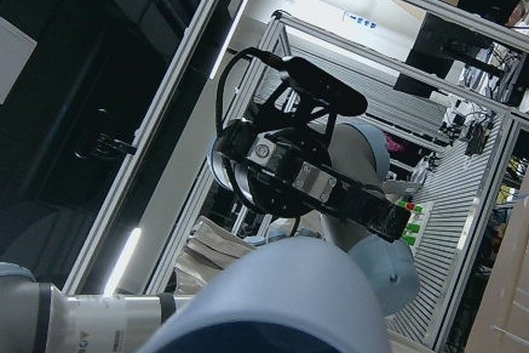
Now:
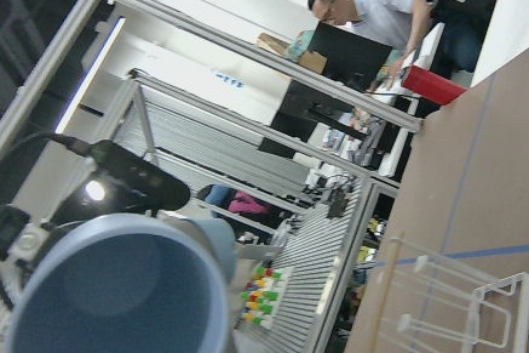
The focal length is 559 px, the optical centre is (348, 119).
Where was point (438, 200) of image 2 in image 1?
out of view
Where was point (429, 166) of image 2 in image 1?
out of view
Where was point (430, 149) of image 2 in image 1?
out of view
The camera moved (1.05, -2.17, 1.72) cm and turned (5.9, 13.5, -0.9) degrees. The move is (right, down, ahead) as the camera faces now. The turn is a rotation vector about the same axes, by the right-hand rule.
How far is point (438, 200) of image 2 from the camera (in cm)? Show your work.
Same point in image 1: out of view, so can't triangulate
Estimated depth ≈ 117.3 cm
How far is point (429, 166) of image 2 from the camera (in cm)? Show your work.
Same point in image 1: out of view, so can't triangulate
Estimated depth ≈ 132.8 cm
